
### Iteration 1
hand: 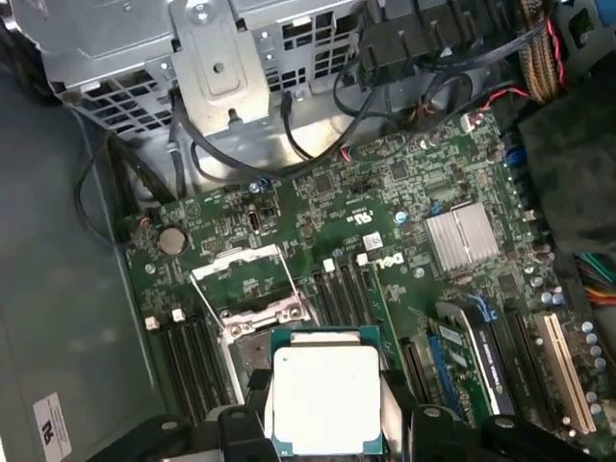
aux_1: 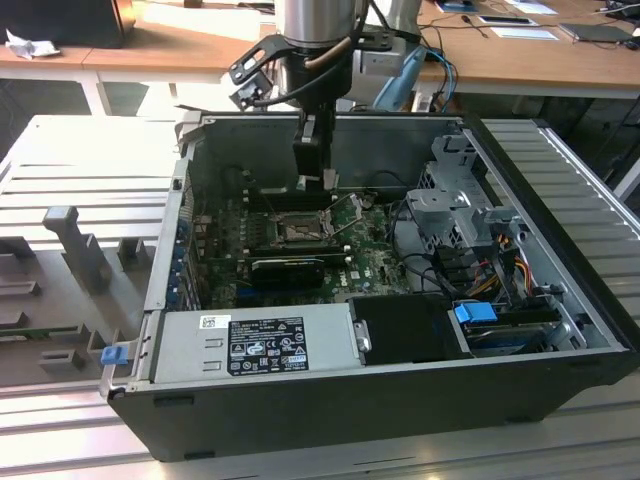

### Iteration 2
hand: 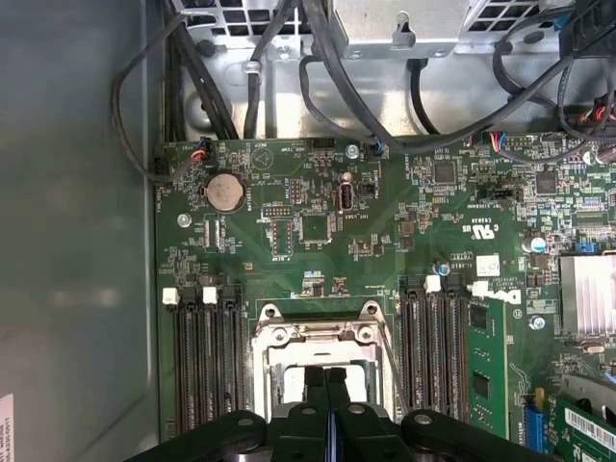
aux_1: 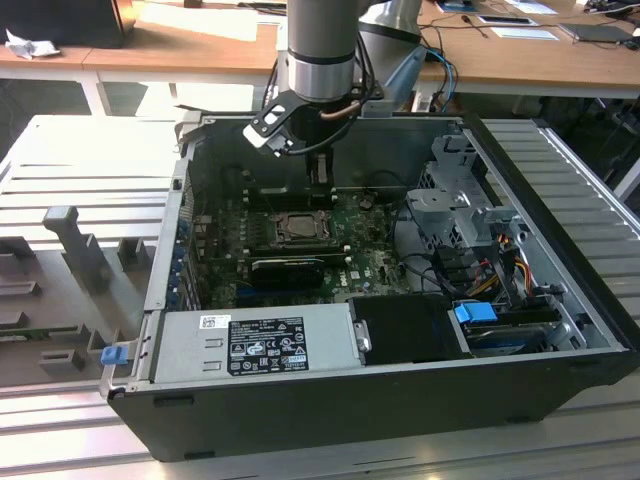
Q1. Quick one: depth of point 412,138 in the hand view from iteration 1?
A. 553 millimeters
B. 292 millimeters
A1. B

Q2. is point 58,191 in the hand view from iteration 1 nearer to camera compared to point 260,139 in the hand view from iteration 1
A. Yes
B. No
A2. A

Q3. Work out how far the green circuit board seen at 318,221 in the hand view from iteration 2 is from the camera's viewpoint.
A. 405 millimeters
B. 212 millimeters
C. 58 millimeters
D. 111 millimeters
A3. B

